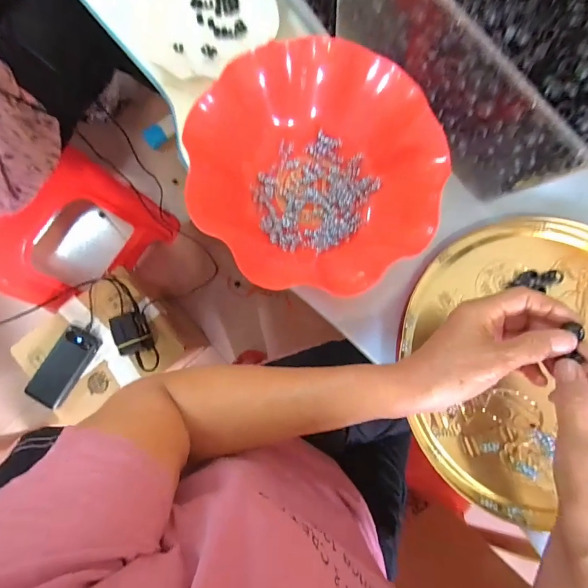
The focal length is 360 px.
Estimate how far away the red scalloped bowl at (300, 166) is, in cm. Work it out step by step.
Endpoints: (188, 168), (451, 168)
Real size ≈ 25.1 cm
Size in pixels = 451 − 188 = 263 px
Distance = focal length × real size / size in pixels = 360 × 25.1 / 263 = 34.4 cm
